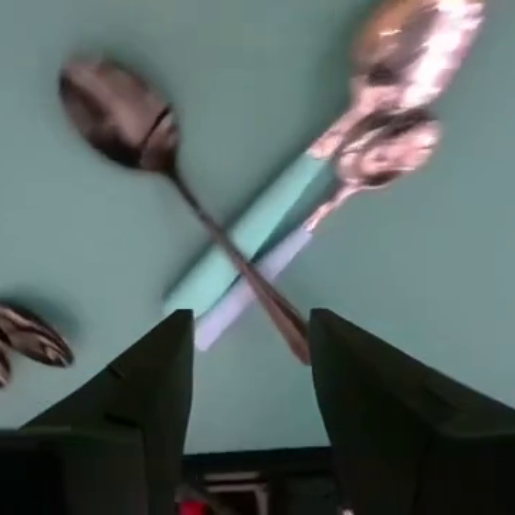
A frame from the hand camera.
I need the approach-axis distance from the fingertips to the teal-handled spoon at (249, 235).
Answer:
Roughly 13.3 centimetres ahead of the tips.
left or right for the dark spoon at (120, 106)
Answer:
Hmm, left.
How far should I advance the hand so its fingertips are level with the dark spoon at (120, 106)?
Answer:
12.2 centimetres ahead.
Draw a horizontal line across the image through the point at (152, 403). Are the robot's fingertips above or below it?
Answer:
The robot's fingertips appear above the point at (152, 403) in the image.
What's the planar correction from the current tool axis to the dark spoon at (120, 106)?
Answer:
The gripper should go 5.5 centimetres to the left and 4.7 centimetres up.
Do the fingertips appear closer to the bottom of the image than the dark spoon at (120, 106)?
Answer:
Yes.
